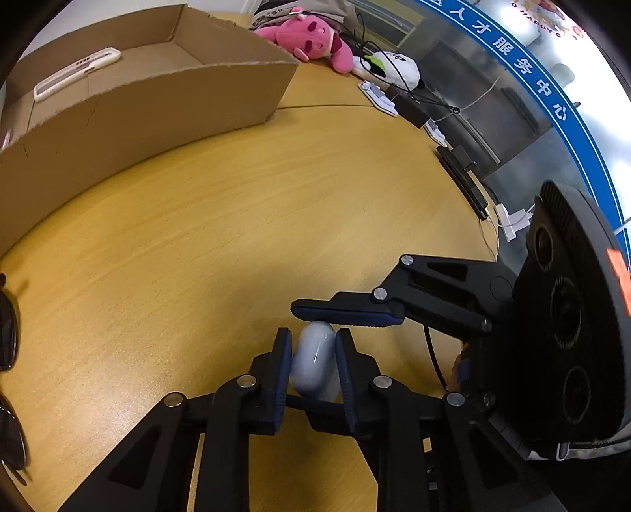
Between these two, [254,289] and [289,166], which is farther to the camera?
[289,166]

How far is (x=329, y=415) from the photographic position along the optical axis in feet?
0.305

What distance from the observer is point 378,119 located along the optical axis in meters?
0.361

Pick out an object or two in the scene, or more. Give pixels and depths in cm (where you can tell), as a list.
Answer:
- wooden table (236,220): 16.3 cm
- pale blue rounded case (313,362): 10.7 cm
- cardboard box (157,110): 10.7 cm
- white plush (394,66)
- pink plush (311,35)

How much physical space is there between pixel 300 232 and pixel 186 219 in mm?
85

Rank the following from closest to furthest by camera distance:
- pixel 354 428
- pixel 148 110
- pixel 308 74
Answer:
pixel 354 428 → pixel 148 110 → pixel 308 74

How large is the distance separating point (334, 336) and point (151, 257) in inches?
4.65

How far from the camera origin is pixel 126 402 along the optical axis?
0.089 m

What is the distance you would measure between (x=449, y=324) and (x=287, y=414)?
4.15 inches

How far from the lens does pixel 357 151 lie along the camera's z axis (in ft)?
0.898

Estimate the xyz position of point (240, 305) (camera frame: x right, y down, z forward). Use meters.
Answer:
(-0.044, 0.020, 0.142)

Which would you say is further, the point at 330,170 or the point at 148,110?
the point at 330,170

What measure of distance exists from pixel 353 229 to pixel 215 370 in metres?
0.158

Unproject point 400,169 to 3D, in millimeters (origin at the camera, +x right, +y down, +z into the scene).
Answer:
(125, -146, 306)

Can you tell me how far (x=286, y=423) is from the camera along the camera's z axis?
0.125 m

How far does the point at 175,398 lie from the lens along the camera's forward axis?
0.067 meters

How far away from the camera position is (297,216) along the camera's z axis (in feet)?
0.618

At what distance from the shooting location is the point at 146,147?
0.431 ft
